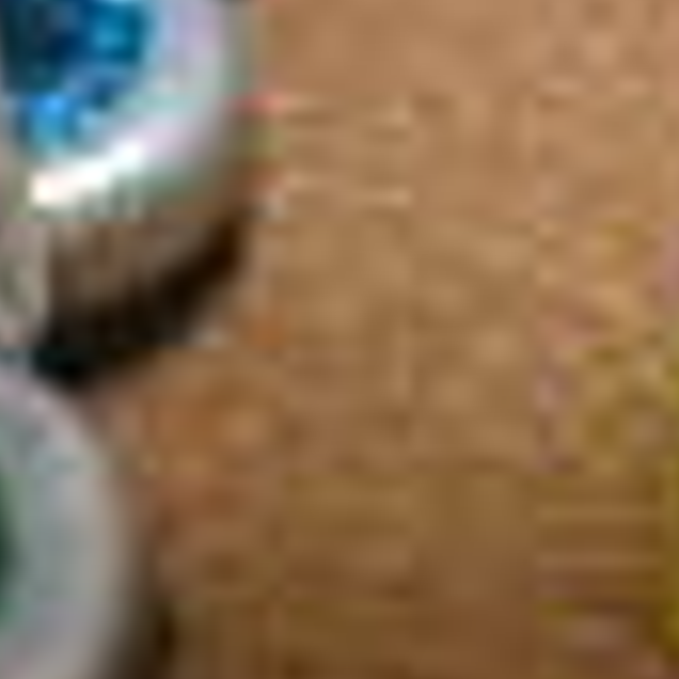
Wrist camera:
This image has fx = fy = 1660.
[request] What's the 3D distance pixel (39,118) to pixel (576,150)?
[reply] roughly 0.094 meters
[request] Find the distance between pixel (39,118) and the camera.
[reply] roughly 0.227 meters
[request] At what distance from the camera does pixel (576,150) appear?
[reply] roughly 0.276 meters
[request] How far from the camera would you say pixel (355,213) is?
[reply] roughly 0.268 meters
[request] distance camera pixel (497,150)
[reply] roughly 0.276 meters
